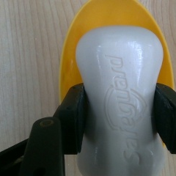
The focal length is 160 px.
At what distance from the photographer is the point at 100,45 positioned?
8.3 cm

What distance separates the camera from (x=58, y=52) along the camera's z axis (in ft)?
0.511

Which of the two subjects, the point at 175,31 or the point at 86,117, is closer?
the point at 86,117

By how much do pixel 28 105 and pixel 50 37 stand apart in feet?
0.220

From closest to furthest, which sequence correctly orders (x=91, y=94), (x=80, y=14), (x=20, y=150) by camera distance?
(x=20, y=150) → (x=91, y=94) → (x=80, y=14)

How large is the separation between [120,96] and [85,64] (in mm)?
26

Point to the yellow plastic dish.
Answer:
[116, 15]

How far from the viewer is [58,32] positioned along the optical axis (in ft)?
0.511

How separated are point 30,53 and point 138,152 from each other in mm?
129

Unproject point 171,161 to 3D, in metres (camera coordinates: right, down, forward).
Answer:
(0.088, 0.078, 0.159)

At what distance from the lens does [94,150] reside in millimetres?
86

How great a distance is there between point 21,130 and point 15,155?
98 mm

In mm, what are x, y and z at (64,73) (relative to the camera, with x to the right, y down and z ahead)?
(-20, -13, 147)

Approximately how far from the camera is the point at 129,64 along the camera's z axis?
82mm

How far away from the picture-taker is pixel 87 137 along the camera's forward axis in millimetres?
91

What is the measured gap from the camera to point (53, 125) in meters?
0.068

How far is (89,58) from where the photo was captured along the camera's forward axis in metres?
0.087

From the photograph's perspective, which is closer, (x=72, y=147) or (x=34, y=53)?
(x=72, y=147)
